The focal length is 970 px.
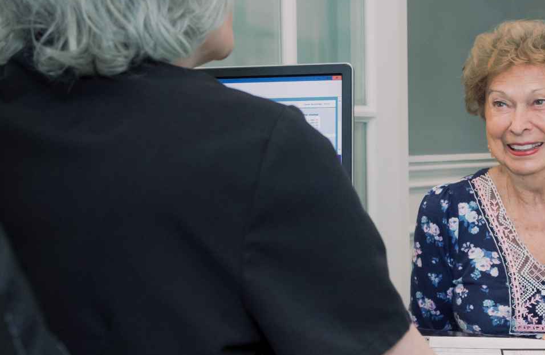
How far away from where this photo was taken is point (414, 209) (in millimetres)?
3587

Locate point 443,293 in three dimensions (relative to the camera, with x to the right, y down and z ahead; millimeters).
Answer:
(372, 251, 2094)

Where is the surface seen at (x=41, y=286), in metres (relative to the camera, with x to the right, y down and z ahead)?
(-0.18, 0.09, 0.76)

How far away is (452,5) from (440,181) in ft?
2.28

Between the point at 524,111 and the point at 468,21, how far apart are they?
1.84 m

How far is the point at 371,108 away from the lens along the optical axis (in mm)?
2723

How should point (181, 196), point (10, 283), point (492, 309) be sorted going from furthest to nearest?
1. point (492, 309)
2. point (181, 196)
3. point (10, 283)

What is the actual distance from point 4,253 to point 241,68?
3.78ft

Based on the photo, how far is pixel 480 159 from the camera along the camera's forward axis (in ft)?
12.7

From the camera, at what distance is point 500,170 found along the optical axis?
2.18m

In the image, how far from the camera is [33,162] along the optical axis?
2.51 feet

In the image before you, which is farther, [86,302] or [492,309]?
[492,309]

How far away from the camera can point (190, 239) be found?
2.48 feet

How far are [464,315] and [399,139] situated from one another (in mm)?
931

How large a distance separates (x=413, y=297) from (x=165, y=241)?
1442 millimetres

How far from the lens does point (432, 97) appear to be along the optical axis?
3.67 metres

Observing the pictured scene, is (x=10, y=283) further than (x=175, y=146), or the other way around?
(x=175, y=146)

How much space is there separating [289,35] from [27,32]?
1668 millimetres

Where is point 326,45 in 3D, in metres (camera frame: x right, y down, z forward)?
(0.15, -0.36, 2.66)

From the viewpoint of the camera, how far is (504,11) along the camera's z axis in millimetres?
4002

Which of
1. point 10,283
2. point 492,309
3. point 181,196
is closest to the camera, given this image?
point 10,283

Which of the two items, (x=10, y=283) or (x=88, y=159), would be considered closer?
(x=10, y=283)

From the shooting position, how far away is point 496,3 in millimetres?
3971
